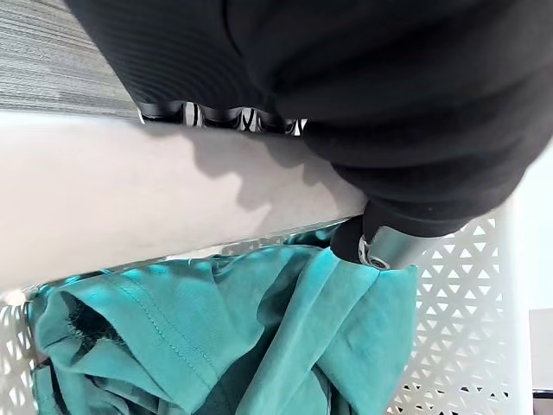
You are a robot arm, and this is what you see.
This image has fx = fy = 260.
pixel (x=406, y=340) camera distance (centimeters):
17.8
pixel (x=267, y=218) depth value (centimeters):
7.4
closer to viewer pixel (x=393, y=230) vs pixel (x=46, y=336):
pixel (x=393, y=230)
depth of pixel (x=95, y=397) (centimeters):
12.2
